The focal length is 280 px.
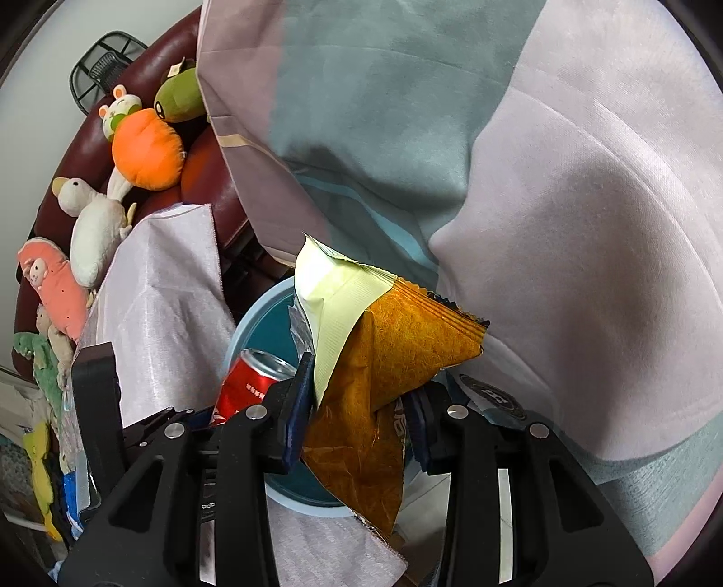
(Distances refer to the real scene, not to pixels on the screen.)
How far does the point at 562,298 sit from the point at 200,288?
1.484 feet

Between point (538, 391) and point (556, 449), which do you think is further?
point (538, 391)

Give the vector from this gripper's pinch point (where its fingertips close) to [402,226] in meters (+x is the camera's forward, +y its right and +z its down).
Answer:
(0.043, 0.027, -0.078)

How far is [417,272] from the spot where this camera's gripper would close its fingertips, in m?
0.10

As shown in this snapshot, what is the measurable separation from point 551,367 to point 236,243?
0.56 meters

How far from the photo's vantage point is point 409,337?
8.7 cm

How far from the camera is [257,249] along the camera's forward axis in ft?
1.99

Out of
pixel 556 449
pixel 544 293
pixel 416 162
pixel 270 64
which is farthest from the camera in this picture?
pixel 270 64

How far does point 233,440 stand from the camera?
0.06 m

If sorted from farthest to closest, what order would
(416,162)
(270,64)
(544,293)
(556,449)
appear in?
(270,64) → (416,162) → (544,293) → (556,449)

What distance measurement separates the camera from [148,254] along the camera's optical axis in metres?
0.37

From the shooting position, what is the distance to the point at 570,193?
48 millimetres

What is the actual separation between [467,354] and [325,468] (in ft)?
0.23

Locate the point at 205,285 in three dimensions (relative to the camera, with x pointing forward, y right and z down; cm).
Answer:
(41.2, -25.2, -1.0)

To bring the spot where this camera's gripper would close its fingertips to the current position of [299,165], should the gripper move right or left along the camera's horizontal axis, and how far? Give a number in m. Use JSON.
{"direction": "left", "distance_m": 0.044}

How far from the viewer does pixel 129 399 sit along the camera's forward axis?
253 mm

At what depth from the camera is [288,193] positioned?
293mm

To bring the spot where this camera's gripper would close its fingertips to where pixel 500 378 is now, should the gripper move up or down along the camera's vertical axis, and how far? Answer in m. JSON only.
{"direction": "down", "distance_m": 0.021}

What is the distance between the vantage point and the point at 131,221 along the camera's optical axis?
24.52 inches

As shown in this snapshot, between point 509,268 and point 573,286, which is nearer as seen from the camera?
point 573,286

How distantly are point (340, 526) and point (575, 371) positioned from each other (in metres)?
0.27

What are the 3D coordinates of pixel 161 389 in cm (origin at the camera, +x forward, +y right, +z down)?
(23.2, -21.1, 10.6)

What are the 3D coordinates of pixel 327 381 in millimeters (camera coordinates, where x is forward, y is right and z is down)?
(93, -11, 32)

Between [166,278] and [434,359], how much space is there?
41.5 cm

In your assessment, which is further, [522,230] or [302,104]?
[302,104]

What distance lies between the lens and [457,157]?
0.10 metres

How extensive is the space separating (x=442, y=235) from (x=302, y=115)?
0.11 meters
